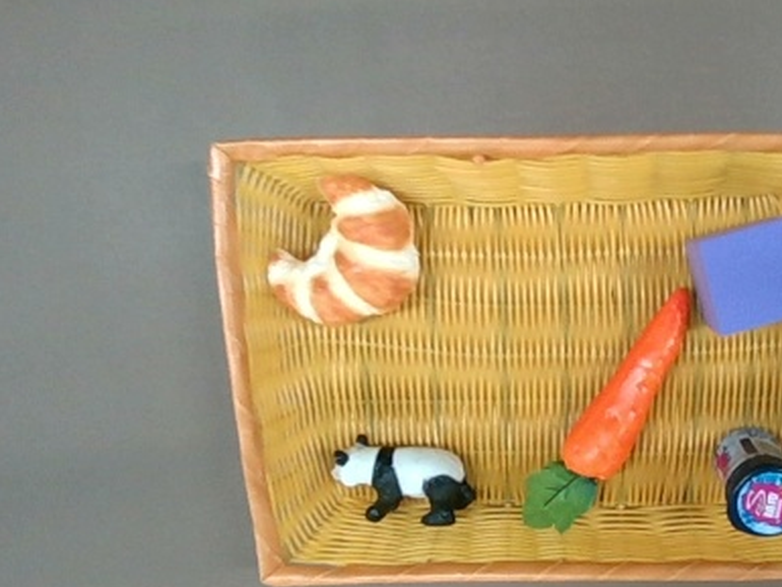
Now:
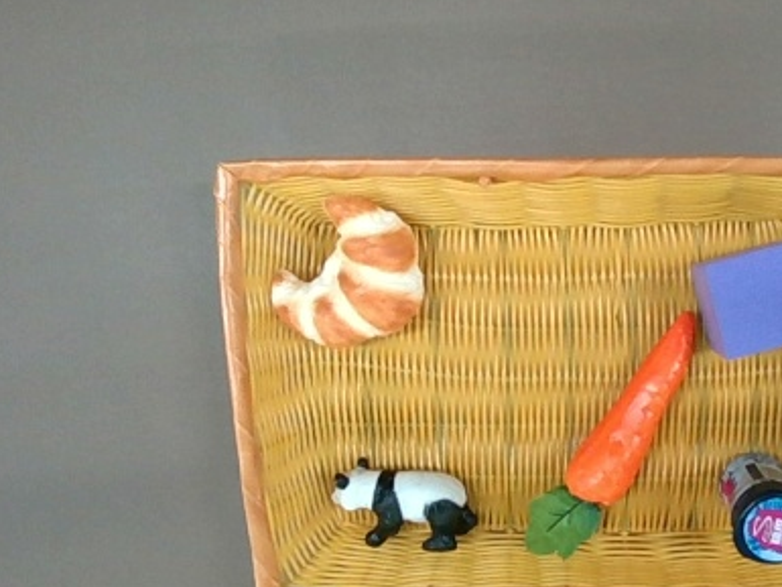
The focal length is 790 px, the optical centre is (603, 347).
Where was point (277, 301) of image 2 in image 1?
[273, 280]
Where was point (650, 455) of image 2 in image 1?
[646, 430]
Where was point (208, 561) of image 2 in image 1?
[211, 537]
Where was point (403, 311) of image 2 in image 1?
[399, 290]
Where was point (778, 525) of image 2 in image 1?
[772, 498]
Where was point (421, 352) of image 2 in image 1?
[418, 330]
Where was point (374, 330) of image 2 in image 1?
[371, 308]
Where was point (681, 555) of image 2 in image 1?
[676, 528]
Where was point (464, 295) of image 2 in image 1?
[459, 273]
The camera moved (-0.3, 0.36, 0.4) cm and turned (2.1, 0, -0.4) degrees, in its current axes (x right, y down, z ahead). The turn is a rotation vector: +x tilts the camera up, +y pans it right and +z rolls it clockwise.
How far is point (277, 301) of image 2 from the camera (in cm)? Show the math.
In image 1: (273, 280)
Lens distortion: small
With the camera's turn undone = (273, 280) rotated by (-2.1, 0, 0.4) degrees = (274, 307)
Disparity in y = 307 - 301 = 6 px, too small to triangulate
Depth by eye ≈ 50.3 cm
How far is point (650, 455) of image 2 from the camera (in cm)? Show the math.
In image 1: (646, 430)
Lens distortion: small
With the camera's turn undone = (646, 430) rotated by (-2.1, 0, 0.4) degrees = (646, 460)
Disparity in y = 460 - 455 = 5 px, too small to triangulate
Depth by eye ≈ 54.8 cm
